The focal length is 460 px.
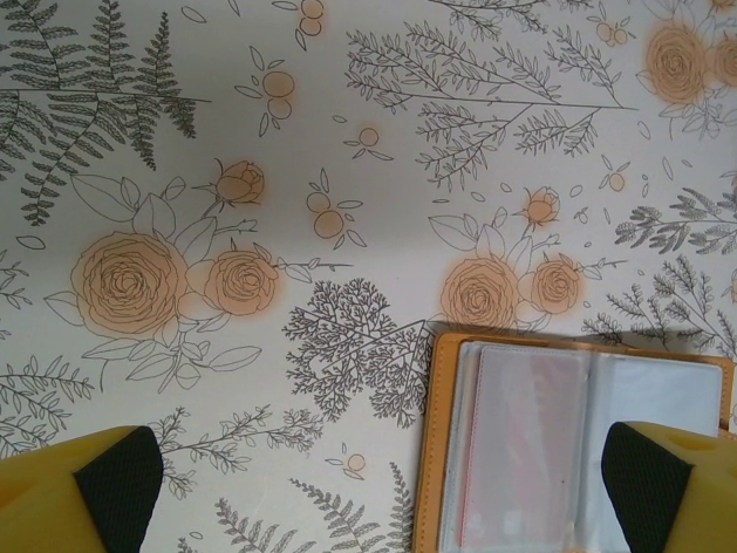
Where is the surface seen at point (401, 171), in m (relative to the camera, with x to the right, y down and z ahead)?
(0.015, -0.046, 0.202)

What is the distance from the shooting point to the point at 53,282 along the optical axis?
0.167 metres

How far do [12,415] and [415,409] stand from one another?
0.504ft

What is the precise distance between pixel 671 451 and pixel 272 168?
0.533ft

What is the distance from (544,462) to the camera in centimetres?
20.7

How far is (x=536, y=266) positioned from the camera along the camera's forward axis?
0.219 m

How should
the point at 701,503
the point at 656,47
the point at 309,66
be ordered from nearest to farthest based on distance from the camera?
the point at 701,503 < the point at 309,66 < the point at 656,47

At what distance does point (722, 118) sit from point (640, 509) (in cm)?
26.2

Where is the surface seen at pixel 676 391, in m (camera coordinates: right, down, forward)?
(0.147, 0.055, 0.214)

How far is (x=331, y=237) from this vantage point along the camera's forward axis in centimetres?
19.4

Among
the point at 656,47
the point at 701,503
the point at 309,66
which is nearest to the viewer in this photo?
the point at 701,503

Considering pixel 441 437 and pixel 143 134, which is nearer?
pixel 143 134

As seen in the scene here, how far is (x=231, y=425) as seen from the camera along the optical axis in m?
0.182

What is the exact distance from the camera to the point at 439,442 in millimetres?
197

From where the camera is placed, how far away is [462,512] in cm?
19.6

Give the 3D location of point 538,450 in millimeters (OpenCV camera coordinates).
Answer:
(78, 79, 206)

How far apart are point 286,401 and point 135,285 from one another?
0.244 feet

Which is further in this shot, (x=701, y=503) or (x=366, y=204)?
(x=366, y=204)

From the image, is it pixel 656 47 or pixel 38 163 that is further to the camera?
pixel 656 47

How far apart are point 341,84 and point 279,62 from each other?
0.027 m

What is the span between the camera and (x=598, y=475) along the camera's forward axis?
0.703 ft

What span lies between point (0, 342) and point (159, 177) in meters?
0.081

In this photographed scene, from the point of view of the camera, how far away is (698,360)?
9.02 inches
